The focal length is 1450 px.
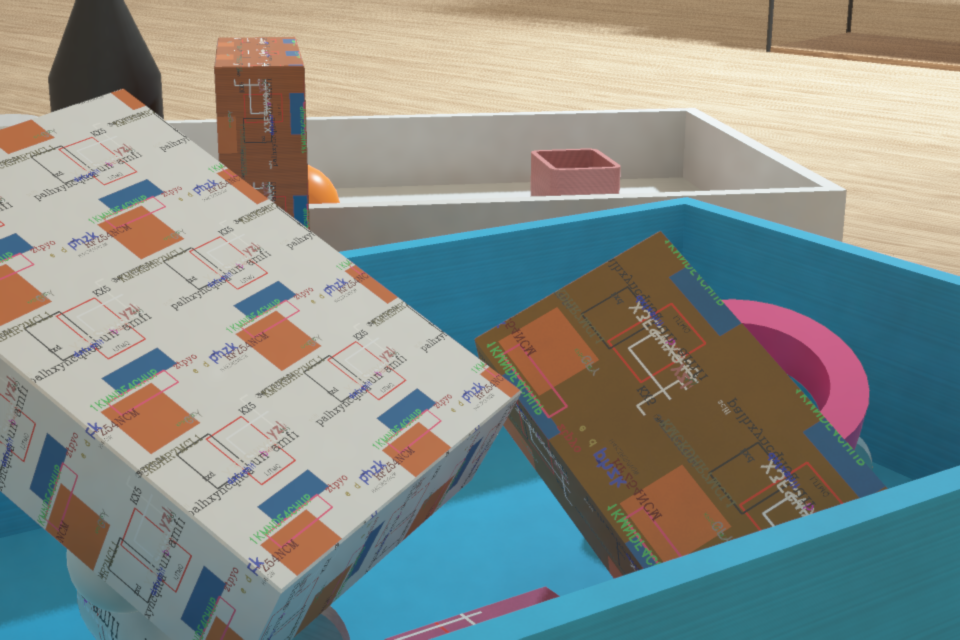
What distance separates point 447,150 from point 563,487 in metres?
0.94

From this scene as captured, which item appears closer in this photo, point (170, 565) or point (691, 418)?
point (170, 565)

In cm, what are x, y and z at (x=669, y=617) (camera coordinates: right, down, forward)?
(5.8, 9.2, 44.6)

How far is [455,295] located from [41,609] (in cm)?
30.1

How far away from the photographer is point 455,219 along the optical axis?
3.689ft

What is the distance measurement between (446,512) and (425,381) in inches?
8.67

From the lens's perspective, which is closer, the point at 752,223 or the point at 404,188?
the point at 752,223

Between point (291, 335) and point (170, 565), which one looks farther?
point (291, 335)

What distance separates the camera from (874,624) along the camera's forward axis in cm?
50.5

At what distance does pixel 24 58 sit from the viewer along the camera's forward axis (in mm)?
2435

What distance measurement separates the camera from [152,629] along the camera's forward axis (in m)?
0.54

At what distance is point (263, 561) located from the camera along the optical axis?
45.6 cm

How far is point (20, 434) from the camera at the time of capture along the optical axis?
19.17 inches

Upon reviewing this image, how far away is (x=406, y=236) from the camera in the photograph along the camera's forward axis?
3.681ft

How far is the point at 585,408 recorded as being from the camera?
22.84 inches

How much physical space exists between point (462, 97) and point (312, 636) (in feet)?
5.24

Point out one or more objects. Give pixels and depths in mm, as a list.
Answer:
- box (663, 414): 575 mm

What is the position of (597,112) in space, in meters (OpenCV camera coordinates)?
(0.123, -0.218, 1.518)
